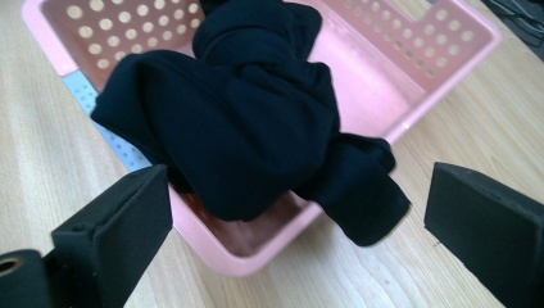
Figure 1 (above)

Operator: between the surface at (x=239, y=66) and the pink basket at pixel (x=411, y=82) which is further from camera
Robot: The pink basket at pixel (x=411, y=82)
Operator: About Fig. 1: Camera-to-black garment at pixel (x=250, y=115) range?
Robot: Approx. 13.4 cm
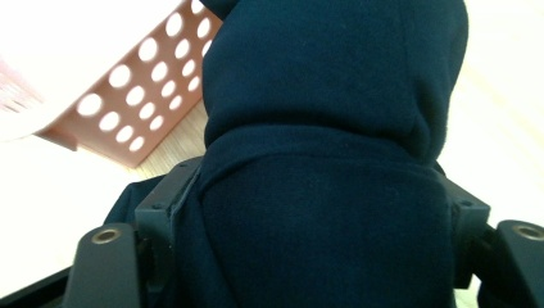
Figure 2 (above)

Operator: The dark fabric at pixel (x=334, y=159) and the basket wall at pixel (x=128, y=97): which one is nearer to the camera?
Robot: The dark fabric
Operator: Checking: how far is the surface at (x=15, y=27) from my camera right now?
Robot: Approx. 18.4 cm
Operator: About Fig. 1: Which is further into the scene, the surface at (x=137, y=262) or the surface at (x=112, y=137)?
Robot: The surface at (x=112, y=137)
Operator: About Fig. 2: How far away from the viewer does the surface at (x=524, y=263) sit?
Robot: Approx. 5.3 cm
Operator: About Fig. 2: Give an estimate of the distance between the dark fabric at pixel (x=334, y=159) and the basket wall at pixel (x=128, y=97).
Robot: Approx. 9.6 cm
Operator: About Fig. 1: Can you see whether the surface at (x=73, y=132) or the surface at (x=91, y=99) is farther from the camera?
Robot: The surface at (x=73, y=132)
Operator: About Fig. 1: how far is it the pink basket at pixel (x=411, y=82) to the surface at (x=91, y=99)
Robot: Approx. 30.2 cm
